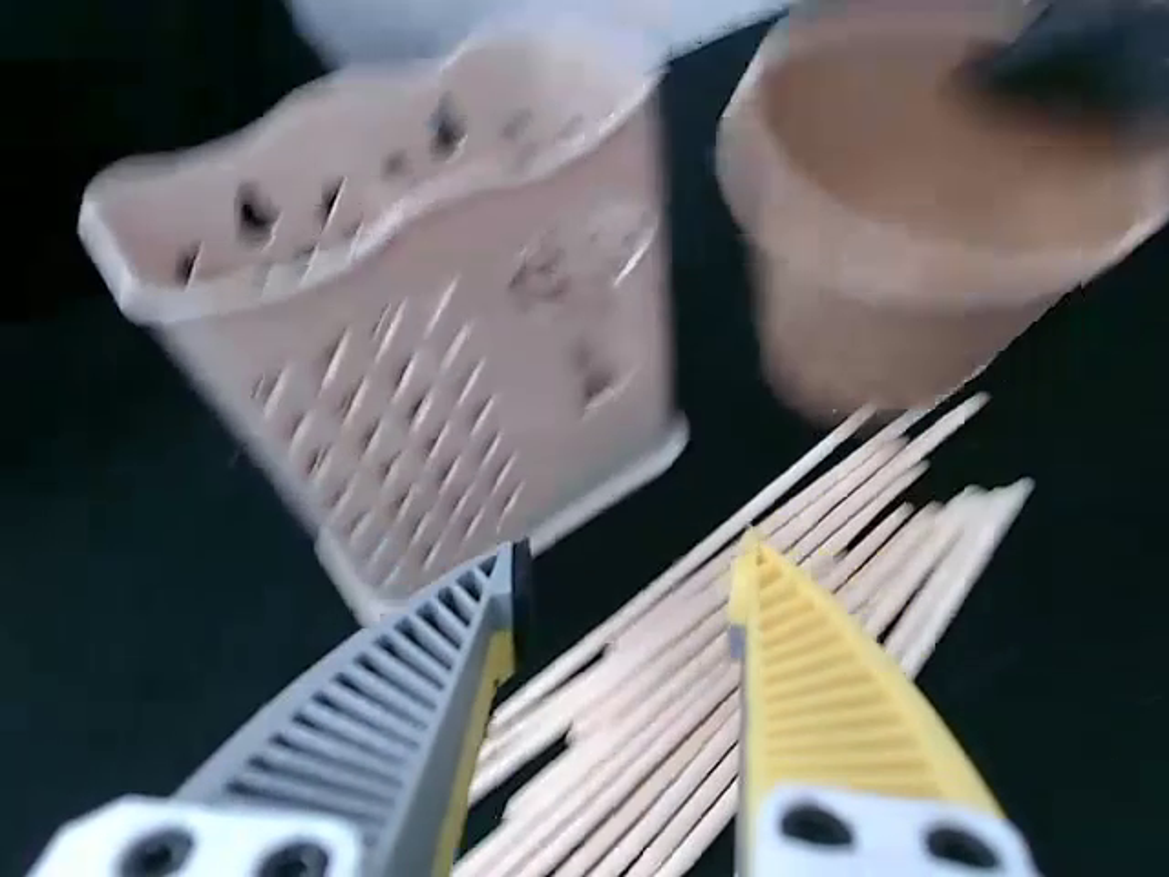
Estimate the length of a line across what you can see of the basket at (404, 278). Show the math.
Real span ≈ 13.5 cm
Opposite edges: (215, 405), (660, 214)
Span in pixels = √((660 − 215)² + (405 − 214)²) = 484 px
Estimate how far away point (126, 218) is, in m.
0.231
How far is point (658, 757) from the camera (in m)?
0.244
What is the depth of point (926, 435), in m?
0.307
